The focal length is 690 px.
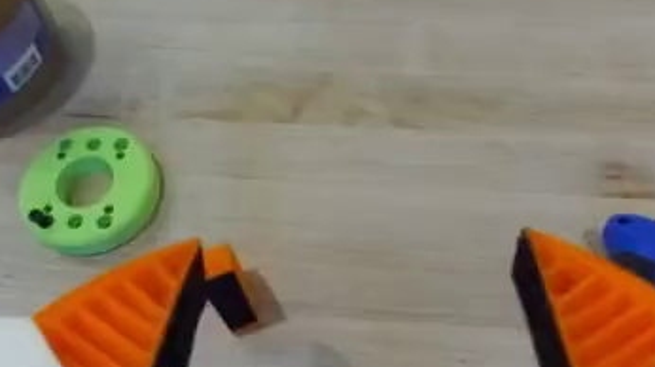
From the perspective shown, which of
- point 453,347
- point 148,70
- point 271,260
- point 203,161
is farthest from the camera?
point 148,70

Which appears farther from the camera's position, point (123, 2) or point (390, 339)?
point (123, 2)

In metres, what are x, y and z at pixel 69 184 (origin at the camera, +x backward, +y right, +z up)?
(-0.464, -0.172, -0.001)

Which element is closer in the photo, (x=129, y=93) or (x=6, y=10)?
(x=6, y=10)

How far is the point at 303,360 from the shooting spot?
40.3 centimetres

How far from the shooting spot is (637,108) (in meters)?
0.469

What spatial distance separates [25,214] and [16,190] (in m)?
0.041

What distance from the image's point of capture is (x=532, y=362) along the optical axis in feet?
1.285

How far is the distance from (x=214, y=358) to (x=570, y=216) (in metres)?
0.237

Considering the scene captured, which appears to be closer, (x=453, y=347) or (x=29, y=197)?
(x=453, y=347)

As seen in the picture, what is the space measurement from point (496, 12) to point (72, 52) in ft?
1.054

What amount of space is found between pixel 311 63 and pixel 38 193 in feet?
0.680

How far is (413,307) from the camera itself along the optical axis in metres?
0.414

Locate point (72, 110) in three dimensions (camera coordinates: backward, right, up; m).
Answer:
(-0.507, -0.184, 0.052)

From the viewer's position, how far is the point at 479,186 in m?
0.450

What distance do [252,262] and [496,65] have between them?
0.732 feet

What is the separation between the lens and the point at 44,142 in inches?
19.49

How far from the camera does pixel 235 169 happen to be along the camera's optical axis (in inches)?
18.56

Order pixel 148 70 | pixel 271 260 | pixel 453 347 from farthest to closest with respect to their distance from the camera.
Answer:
pixel 148 70 → pixel 271 260 → pixel 453 347

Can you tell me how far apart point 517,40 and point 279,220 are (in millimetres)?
220

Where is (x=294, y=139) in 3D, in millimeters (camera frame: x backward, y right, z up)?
(-480, -23, 30)

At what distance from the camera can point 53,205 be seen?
446 millimetres

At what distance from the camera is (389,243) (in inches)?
17.14
